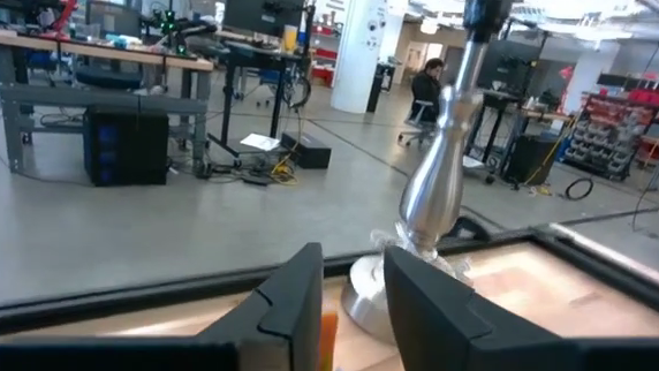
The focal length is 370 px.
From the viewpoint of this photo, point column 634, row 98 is 4.9 m away.
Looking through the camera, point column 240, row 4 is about 2.7 m away.
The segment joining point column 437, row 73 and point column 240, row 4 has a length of 3.1 m.
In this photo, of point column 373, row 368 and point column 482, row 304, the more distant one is point column 373, row 368.
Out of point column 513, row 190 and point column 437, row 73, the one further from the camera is point column 437, row 73.
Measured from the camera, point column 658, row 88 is 4.9 m away.
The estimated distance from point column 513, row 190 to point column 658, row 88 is 2.8 m.
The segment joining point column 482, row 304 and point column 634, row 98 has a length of 6.4 m.
